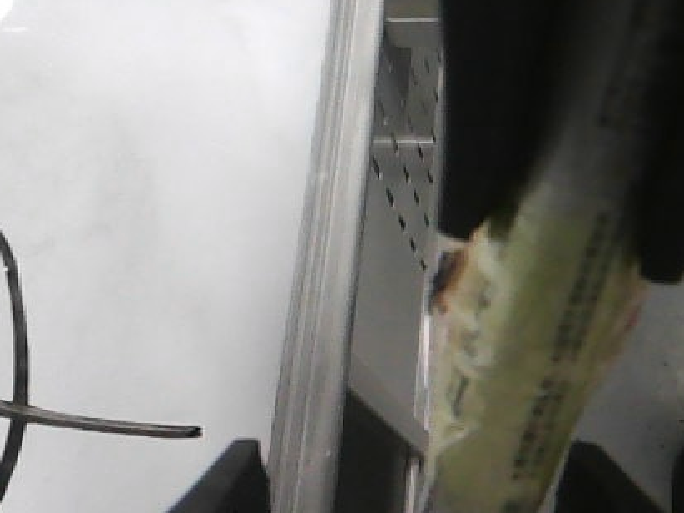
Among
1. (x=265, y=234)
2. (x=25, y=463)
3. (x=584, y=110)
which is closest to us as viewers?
(x=584, y=110)

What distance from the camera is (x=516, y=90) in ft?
0.25

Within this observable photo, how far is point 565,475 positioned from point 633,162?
46 millimetres

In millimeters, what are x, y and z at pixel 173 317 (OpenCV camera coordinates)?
(-43, 16, 217)

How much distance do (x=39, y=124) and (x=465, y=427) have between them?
151 millimetres

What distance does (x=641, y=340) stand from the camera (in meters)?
1.05

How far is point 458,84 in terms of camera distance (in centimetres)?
7.7

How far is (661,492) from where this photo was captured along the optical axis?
0.97 m

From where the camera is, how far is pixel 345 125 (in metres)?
0.27

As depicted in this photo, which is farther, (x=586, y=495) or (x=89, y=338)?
(x=89, y=338)

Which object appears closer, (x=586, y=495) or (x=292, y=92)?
(x=586, y=495)

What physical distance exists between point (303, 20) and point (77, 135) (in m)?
0.09

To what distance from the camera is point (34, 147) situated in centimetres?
20.6

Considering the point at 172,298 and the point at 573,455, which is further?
the point at 172,298

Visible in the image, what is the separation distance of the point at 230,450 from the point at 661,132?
66mm

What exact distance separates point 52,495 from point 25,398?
2.2cm

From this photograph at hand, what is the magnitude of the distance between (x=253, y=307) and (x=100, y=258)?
0.04m

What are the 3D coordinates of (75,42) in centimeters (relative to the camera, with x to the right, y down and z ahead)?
(-6.7, -5.4, 21.8)

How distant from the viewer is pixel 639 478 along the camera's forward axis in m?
0.98

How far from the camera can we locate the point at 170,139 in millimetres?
228

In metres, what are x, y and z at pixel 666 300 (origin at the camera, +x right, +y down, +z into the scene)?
(0.431, 0.059, 1.060)

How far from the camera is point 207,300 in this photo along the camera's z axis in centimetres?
22.4

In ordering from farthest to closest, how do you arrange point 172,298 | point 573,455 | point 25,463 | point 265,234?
point 265,234 > point 172,298 > point 25,463 > point 573,455
